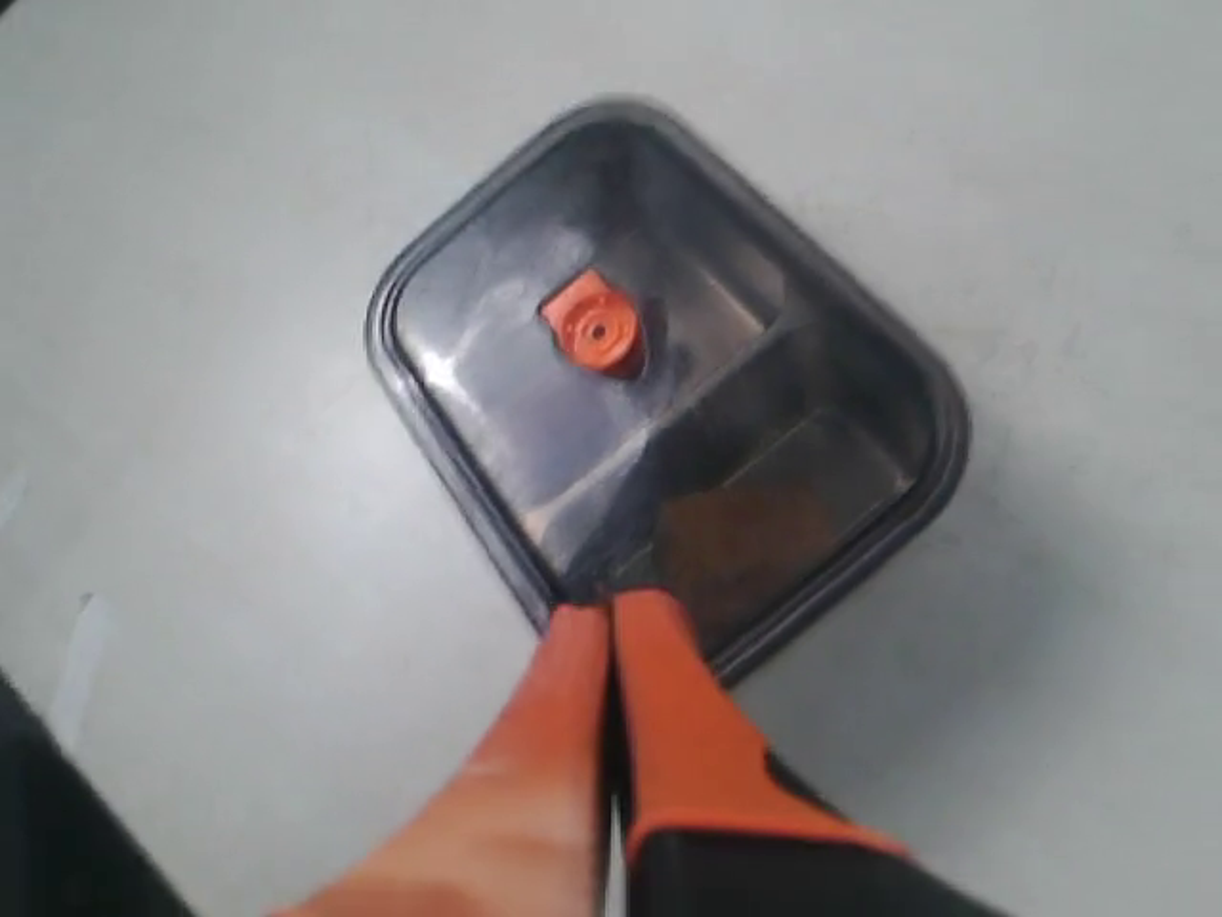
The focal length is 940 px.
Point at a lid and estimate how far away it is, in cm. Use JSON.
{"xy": [652, 392], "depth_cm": 36.1}
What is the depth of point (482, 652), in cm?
38.5
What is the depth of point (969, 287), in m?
0.384
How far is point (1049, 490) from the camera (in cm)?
34.2
